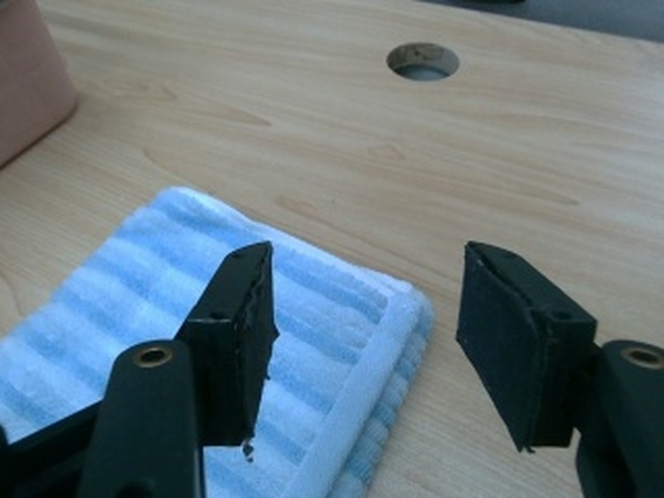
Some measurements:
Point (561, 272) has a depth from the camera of twenty centimetres.
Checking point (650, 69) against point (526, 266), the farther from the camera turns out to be point (650, 69).
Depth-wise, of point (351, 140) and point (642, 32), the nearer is point (351, 140).
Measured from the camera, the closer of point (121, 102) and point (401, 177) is point (401, 177).
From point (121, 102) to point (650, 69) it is thirty-five centimetres.
